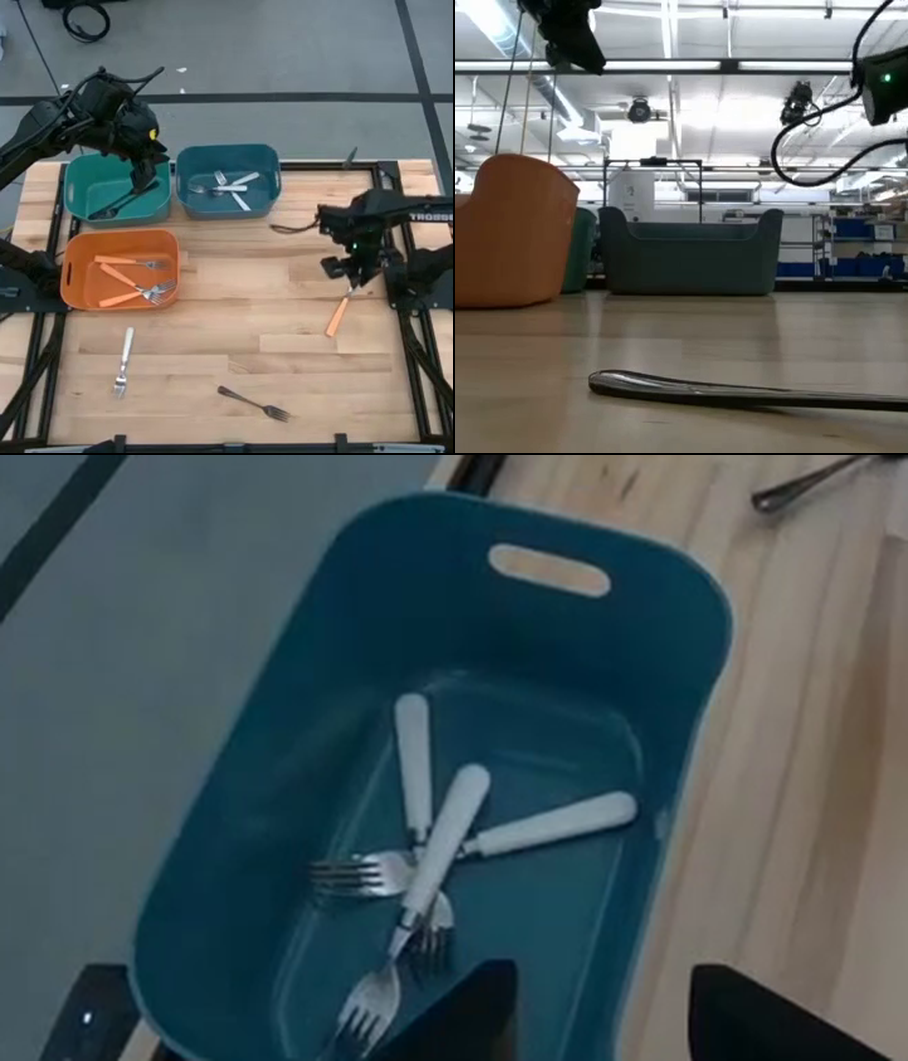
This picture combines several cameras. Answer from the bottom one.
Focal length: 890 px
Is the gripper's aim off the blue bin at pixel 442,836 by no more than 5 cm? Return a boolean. false
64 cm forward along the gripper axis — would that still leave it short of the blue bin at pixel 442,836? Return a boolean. false
